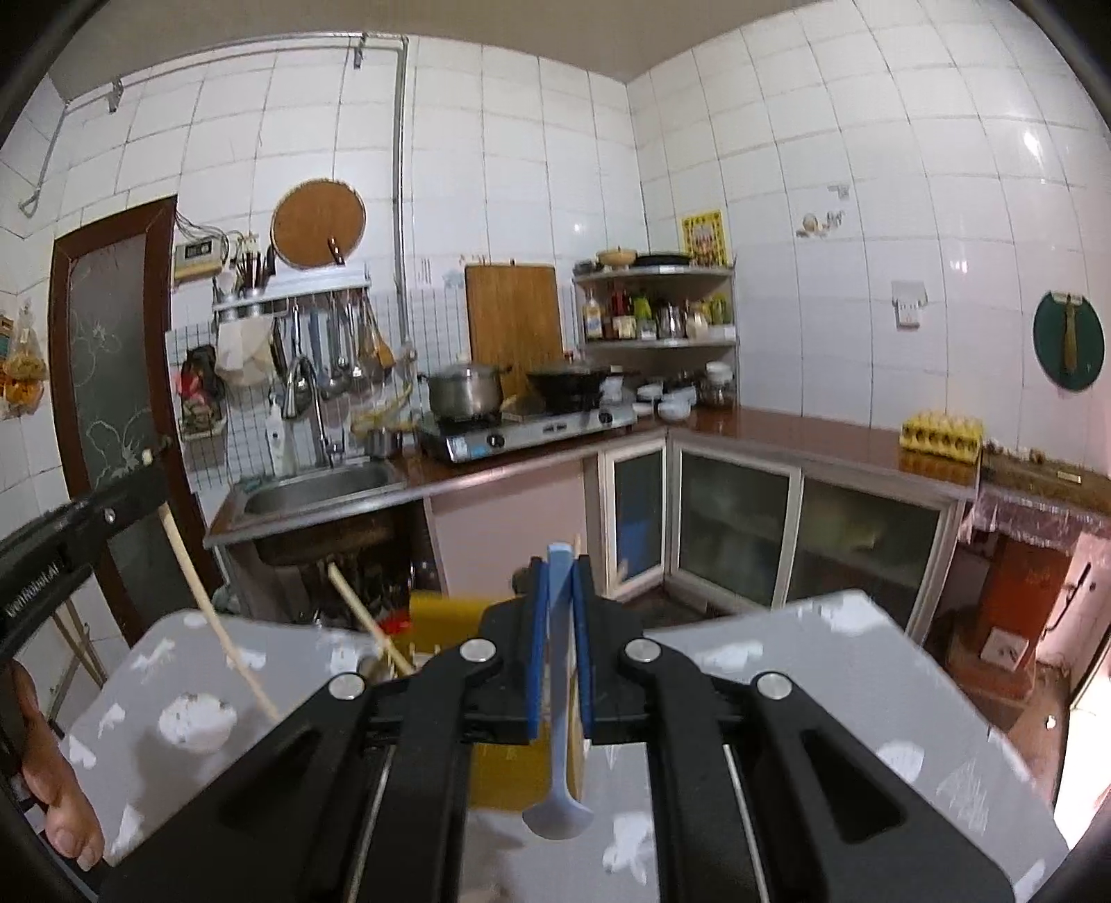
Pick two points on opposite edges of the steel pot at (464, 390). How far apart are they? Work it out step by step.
Real span ≈ 17.9 cm
Edge pixels: (462, 363), (474, 418)
Span in pixels = √((474 - 462)² + (418 - 363)²) = 56 px
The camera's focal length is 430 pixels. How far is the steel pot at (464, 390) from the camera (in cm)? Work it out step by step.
Depth = focal length · real span / span in pixels = 430 · 17.9 / 56 = 137.4 cm
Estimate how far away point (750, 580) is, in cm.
137.5
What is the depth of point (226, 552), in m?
0.805
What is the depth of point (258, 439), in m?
1.278
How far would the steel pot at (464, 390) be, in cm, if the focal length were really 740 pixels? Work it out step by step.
Depth = focal length · real span / span in pixels = 740 · 17.9 / 56 = 236.5 cm
